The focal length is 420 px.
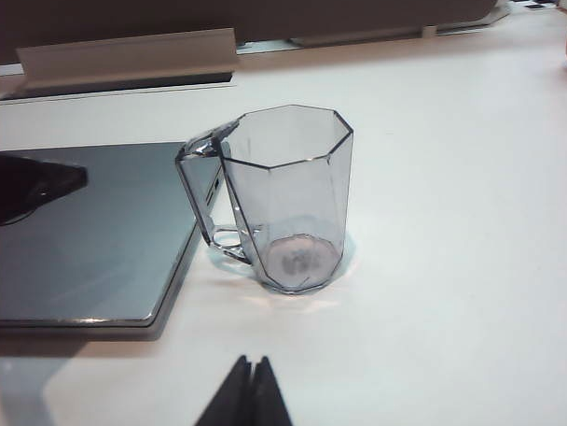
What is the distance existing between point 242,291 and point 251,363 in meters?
0.06

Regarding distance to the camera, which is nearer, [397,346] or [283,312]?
[397,346]

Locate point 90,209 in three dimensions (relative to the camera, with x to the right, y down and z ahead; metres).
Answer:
(-0.159, -0.003, 0.355)

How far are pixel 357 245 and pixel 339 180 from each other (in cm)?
8.7

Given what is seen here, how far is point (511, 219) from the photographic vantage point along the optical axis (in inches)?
12.52

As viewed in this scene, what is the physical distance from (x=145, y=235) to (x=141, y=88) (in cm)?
41.1

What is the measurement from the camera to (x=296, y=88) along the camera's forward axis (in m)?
0.59

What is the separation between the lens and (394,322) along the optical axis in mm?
255

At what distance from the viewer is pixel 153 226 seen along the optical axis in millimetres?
328

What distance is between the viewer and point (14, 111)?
628 millimetres

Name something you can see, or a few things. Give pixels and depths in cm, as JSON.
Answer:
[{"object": "cup", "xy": [289, 192], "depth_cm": 22.9}]

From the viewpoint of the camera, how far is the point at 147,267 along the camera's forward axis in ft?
0.95

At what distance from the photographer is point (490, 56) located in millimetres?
604

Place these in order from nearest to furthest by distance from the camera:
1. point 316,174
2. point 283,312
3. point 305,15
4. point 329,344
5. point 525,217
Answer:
point 316,174, point 329,344, point 283,312, point 525,217, point 305,15

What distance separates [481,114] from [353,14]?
32.5cm

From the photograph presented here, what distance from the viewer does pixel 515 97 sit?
48.6cm

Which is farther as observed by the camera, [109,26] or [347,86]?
[109,26]

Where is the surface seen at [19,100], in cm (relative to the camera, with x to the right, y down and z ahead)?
(-40.8, -17.4, 66.6)
